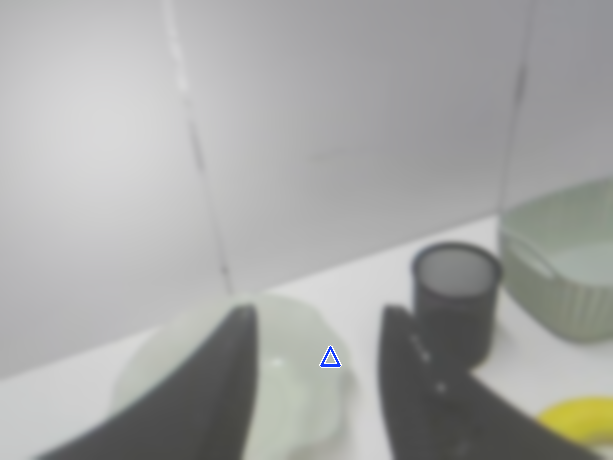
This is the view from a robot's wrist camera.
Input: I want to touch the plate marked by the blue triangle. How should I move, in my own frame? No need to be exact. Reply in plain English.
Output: Move 2 cm to the right, 20 cm down and 26 cm forward.
